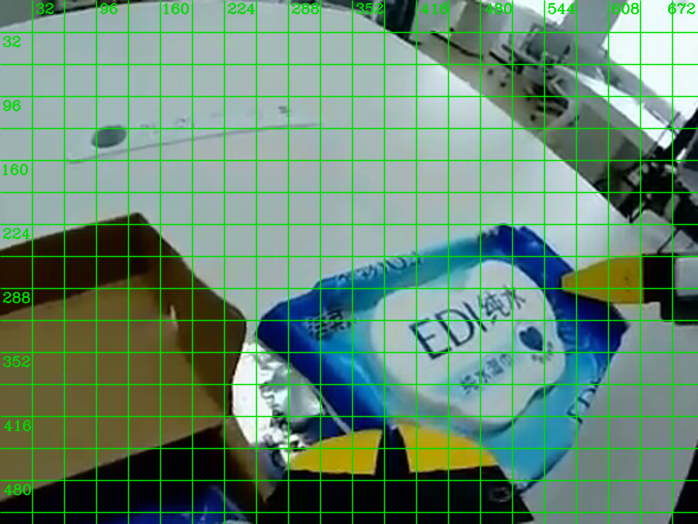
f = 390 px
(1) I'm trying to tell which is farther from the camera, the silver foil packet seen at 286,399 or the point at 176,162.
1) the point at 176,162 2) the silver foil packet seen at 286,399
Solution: 1
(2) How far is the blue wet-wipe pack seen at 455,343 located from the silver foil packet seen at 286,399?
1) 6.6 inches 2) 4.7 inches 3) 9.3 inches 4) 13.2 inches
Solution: 2
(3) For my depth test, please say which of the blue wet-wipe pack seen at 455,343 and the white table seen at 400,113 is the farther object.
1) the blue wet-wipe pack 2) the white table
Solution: 2
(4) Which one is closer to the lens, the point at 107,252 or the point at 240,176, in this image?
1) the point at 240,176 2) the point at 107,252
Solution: 2
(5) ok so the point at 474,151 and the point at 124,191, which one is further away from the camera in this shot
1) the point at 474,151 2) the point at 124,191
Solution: 1
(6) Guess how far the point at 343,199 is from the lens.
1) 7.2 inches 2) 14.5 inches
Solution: 2
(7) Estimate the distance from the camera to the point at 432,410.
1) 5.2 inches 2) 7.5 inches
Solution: 1
